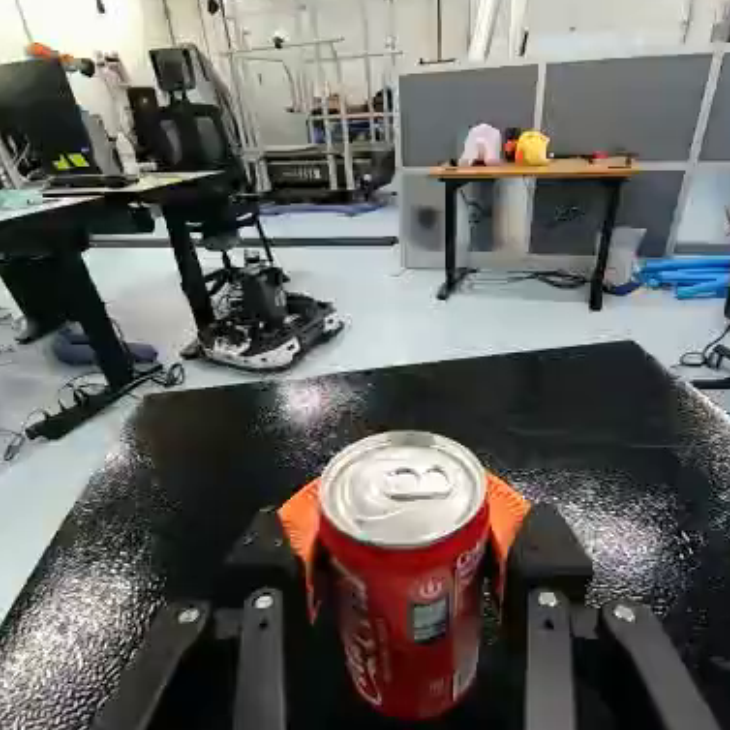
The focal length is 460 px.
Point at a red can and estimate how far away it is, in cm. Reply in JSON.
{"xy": [403, 496], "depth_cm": 15.0}
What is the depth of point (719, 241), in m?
2.760
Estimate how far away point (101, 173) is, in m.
1.816
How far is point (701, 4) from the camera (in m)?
5.591
